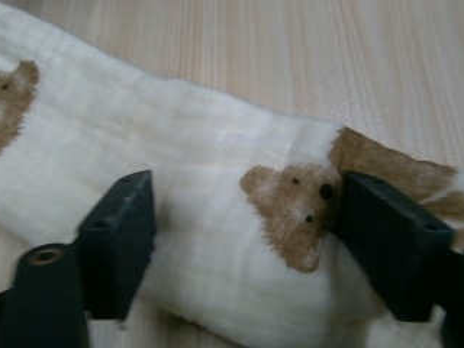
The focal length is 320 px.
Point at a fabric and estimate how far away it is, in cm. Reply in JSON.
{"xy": [44, 119], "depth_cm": 10.4}
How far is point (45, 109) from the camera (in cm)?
10.6
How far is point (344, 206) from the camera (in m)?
0.088
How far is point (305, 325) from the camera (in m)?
0.082
